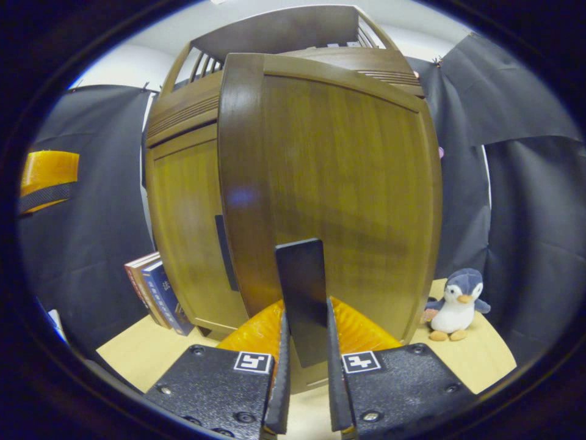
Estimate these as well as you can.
Query: Given pixel x=456, y=170 and pixel x=185, y=161, return the one closer to the camera.
Result: pixel x=185, y=161
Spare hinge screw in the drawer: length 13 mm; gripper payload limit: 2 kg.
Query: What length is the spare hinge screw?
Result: 13 mm
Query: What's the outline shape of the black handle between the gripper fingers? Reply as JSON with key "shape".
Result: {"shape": "rectangle"}
Query: State how much farther from the camera pixel x=177, y=110 is than pixel x=241, y=95. Measure in millimetres. Number only.
Result: 172
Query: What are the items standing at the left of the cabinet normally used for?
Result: Reading
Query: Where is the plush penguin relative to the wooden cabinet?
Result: The plush penguin is next to the cabinet, on its right side.
Query: Estimate depth: the toy penguin located at x=454, y=305. Measure in millimetres. Number only.
Result: 302
Query: How far away does pixel x=207, y=198 sit from the point where this was shot? Measure in millimetres. Number only.
Result: 309
